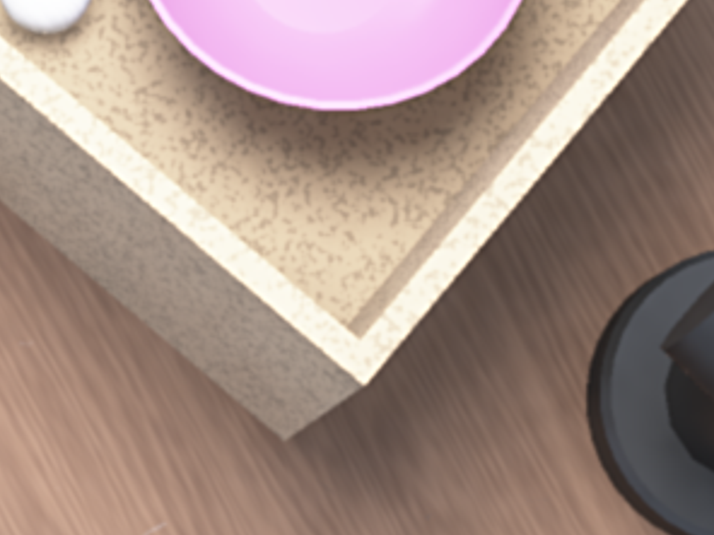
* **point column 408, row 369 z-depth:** 1.40 m
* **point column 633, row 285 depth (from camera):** 1.42 m
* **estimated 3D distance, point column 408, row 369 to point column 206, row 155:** 0.14 m
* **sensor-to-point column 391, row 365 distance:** 1.39 m
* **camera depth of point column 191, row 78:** 1.40 m
